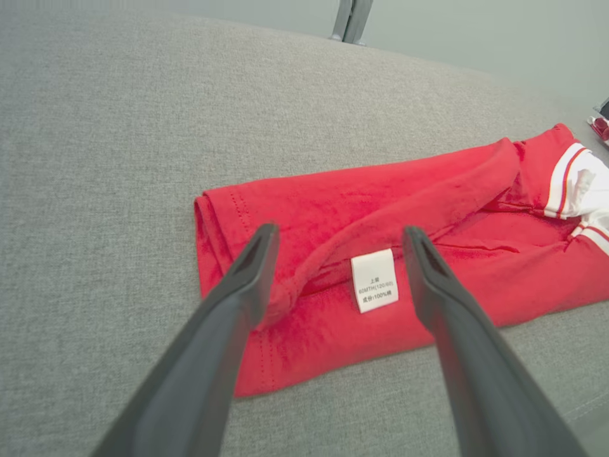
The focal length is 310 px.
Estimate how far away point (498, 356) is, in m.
0.061
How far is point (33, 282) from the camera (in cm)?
14.3
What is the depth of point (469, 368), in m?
0.062
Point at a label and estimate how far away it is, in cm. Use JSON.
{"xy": [372, 265], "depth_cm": 17.4}
